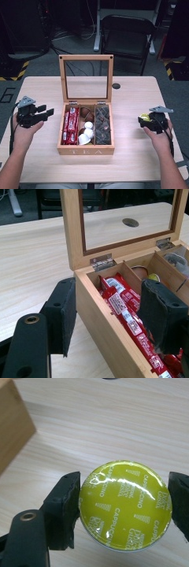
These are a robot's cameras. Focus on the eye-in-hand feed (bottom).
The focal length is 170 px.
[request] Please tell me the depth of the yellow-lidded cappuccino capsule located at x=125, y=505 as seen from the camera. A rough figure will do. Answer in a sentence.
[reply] From the lens, the yellow-lidded cappuccino capsule located at x=125, y=505 is about 8cm away.
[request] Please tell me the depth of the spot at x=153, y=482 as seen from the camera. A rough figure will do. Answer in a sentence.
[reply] From the lens, the spot at x=153, y=482 is about 8cm away.
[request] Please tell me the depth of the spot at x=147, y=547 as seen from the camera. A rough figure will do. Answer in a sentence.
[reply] From the lens, the spot at x=147, y=547 is about 8cm away.
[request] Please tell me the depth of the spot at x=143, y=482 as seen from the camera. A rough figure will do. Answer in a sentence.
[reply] From the lens, the spot at x=143, y=482 is about 8cm away.
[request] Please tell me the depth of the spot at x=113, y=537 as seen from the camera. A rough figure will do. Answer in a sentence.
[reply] From the lens, the spot at x=113, y=537 is about 8cm away.
